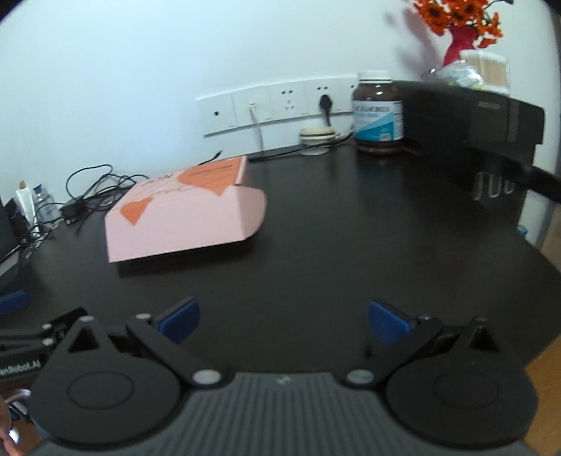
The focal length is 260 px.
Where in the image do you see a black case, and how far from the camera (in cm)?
(470, 122), 29.0 cm

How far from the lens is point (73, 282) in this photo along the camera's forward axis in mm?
261

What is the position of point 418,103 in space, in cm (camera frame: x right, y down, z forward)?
(26.2, -25.9, 39.9)

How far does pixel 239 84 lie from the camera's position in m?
0.524

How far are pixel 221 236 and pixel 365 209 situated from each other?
170 millimetres

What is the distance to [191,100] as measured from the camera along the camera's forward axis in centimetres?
52.9

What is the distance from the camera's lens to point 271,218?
0.313 m

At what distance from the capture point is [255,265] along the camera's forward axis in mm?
242

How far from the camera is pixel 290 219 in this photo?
0.998 ft

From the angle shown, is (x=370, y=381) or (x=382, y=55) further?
(x=382, y=55)

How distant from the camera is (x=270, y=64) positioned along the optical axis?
0.507 meters

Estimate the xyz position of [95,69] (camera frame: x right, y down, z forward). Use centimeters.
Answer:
(-48.2, -43.8, 43.2)

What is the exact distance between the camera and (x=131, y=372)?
49mm

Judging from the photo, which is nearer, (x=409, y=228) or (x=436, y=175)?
(x=409, y=228)

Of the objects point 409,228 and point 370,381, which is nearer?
point 370,381

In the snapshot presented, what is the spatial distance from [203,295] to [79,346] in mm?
157

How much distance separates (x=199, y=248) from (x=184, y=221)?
1.49 inches

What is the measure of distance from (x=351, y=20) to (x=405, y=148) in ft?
1.182
